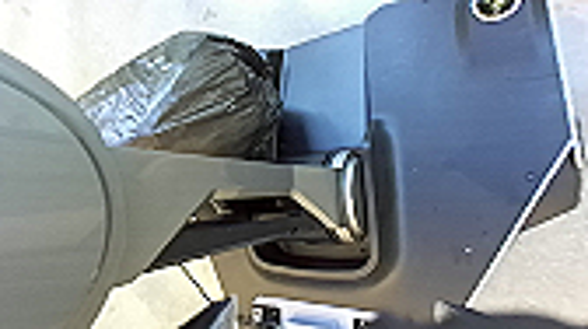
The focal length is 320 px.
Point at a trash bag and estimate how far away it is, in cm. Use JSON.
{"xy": [187, 99], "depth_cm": 38.7}
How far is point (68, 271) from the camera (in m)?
0.134
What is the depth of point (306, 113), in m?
0.574
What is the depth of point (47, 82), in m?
0.145
